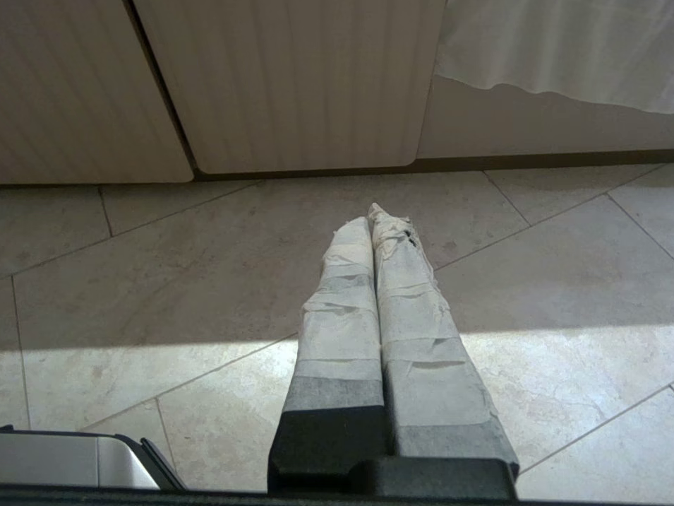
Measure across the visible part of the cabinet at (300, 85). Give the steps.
Physical size ≈ 41.8 cm
Edge pixels: (166, 85), (429, 85)
Size in pixels = 429 - 166 = 263 px
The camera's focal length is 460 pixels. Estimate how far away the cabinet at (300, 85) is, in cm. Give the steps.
Distance from the camera = focal length · physical size / size in pixels = 460 · 41.8 / 263 = 73.1 cm
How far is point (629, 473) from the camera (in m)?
0.647
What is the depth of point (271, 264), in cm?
84.1
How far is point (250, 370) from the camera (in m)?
0.735
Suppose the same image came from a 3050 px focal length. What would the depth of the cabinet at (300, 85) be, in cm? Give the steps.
Distance from the camera = focal length · physical size / size in pixels = 3050 · 41.8 / 263 = 484.8 cm
